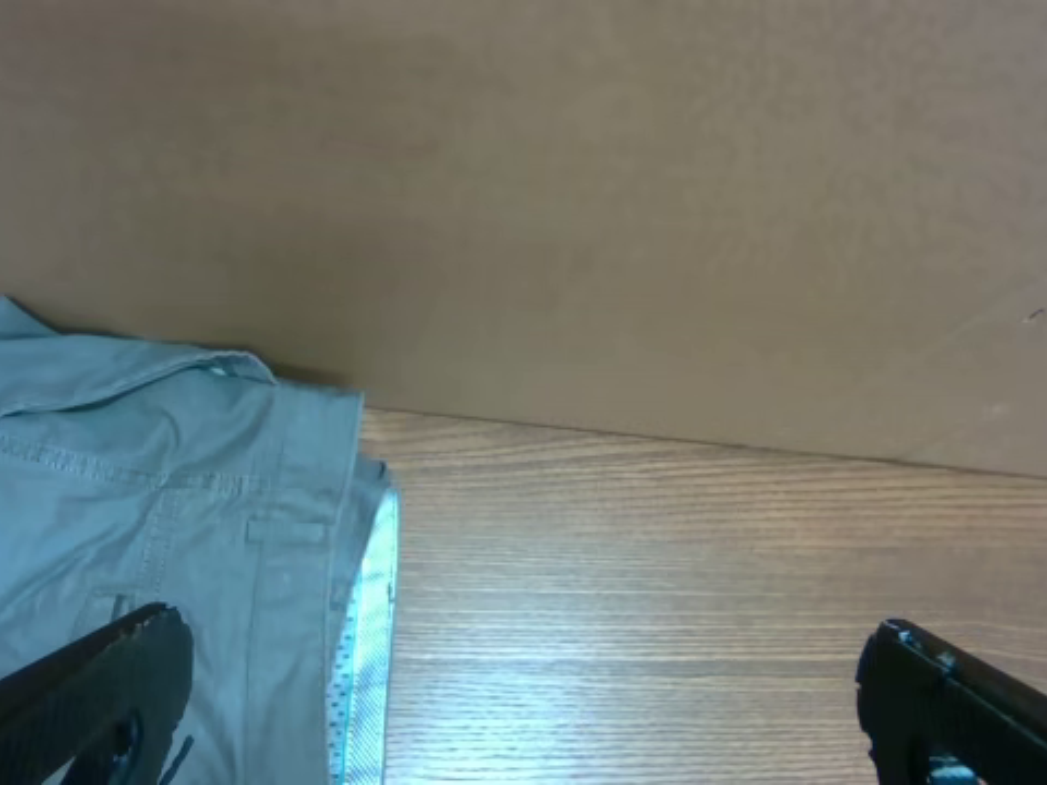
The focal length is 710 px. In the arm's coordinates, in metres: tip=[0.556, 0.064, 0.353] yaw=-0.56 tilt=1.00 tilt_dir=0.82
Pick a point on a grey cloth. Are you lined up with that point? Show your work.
Grey cloth: at (88, 476)
Spot straight below the gripper: (344, 755)
Gap right in the picture ≈ -0.148 m
Gap up in the picture ≈ 0.122 m
Picture right, in the arm's axes = (cos(yaw), sin(yaw)) = (cos(-0.56), sin(-0.56)) = (0.847, -0.531)
Picture up, in the arm's axes = (-sin(yaw), cos(yaw)) = (0.531, 0.847)
Move = gap right × picture right + gap up × picture up = -0.148 × (0.847, -0.531) + 0.122 × (0.531, 0.847) = (-0.061, 0.182) m
Target = tip + move = (0.556, 0.064) + (-0.061, 0.182) = (0.495, 0.246) m
Length of the move = √((-0.061)² + 0.182²) = 0.192 m
Lined up (within 0.02 m)? 0.192 ≥ 0.02, so no
